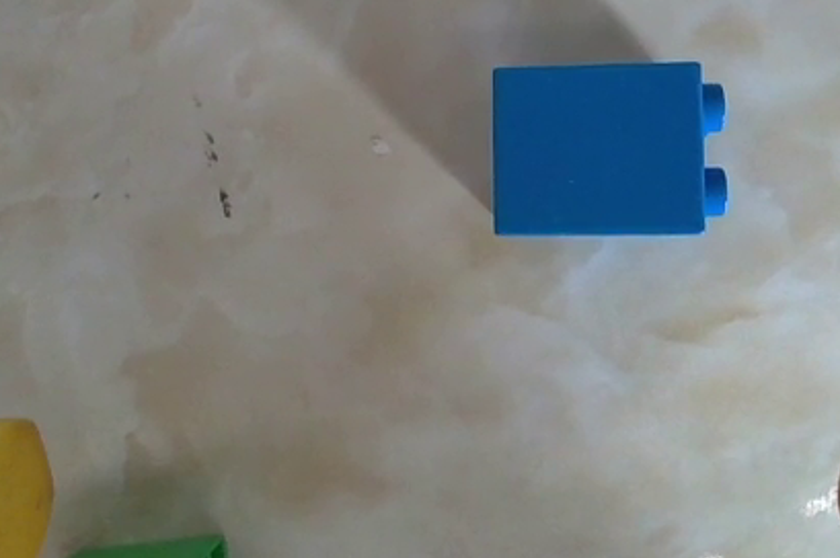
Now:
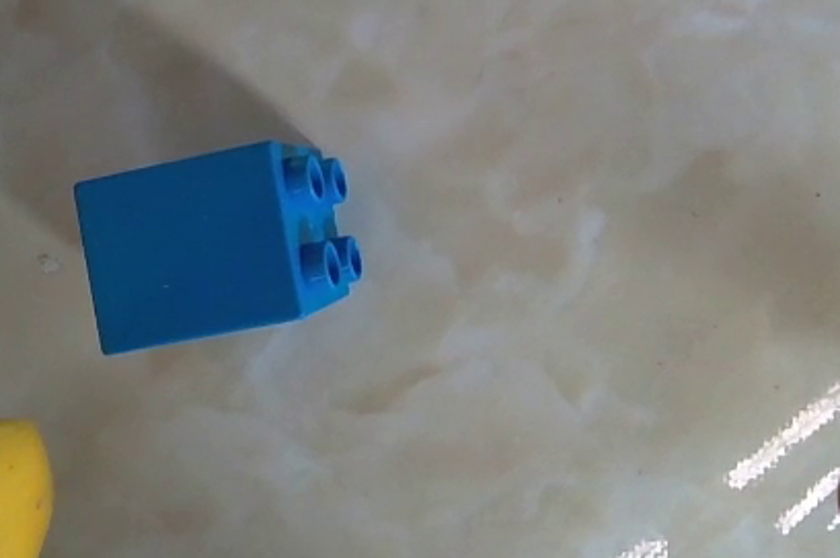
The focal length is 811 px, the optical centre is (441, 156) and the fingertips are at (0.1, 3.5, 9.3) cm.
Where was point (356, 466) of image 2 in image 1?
[657, 389]
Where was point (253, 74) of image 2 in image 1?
[621, 2]
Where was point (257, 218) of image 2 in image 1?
[673, 134]
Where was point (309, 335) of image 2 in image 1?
[632, 257]
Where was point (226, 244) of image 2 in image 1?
[640, 152]
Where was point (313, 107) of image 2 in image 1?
[676, 44]
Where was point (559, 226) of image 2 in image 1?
out of view
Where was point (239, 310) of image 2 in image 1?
[641, 217]
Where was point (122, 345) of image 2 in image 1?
[513, 229]
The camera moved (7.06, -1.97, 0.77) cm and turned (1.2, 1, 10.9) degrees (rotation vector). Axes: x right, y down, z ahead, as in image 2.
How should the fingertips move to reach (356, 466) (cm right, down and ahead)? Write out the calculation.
Match in image 1: (657, 389)
Lens distortion: small
Corrected for the turn = (657, 389) rotated by (-1.2, -1, -10.9) degrees = (685, 362)
Shift in x = 685 - 356 = 329 px
Pixels from centre = 685 - 441 = 244 px
Depth = (focal length * move right - pixels from centre * move ahead) / shift = (811 * 7.06 - 244 * 0.77) / 329 = (5725.66 - 187.88) / 329 = 5537.78 / 329 = 16.8 cm
Right of the camera = (x - centre x) * depth / focal length = (356 - 441) * 16.8 / 811 = -1.8 cm
Down from the camera = (y - centre y) * depth / focal length = (466 - 156) * 16.8 / 811 = 6.4 cm
Offset = (right, down, depth) - fingertips = (-1.8, 6.4, 16.8) - (0.1, 3.5, 9.3) = (-1.9, 2.9, 7.5) cm
Would the fingertips close on that exact spot? no
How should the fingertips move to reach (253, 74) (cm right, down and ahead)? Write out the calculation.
Match in image 1: (621, 2)
Lens distortion: small
Corrected for the turn = (621, 2) rotated by (-1.2, -1, -10.9) degrees = (575, -10)
Shift in x = 575 - 253 = 322 px
Pixels from centre = 575 - 441 = 134 px
Depth = (focal length * move right - pixels from centre * move ahead) / shift = (811 * 7.06 - 134 * 0.77) / 322 = (5725.66 - 103.18) / 322 = 5622.48 / 322 = 17.5 cm
Right of the camera = (x - centre x) * depth / focal length = (253 - 441) * 17.5 / 811 = -4.1 cm
Down from the camera = (y - centre y) * depth / focal length = (74 - 156) * 17.5 / 811 = -1.8 cm
Offset = (right, down, depth) - fingertips = (-4.1, -1.8, 17.5) - (0.1, 3.5, 9.3) = (-4.2, -5.3, 8.2) cm
Would the fingertips close on that exact spot? no
